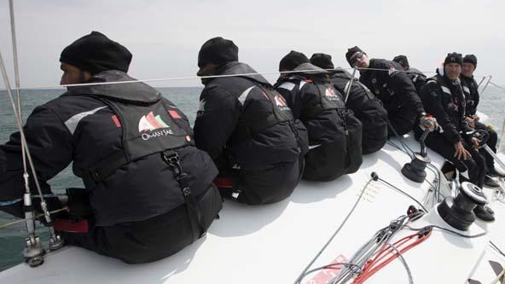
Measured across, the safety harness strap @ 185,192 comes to 3 cm.
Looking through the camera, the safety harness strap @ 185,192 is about 106 cm away.
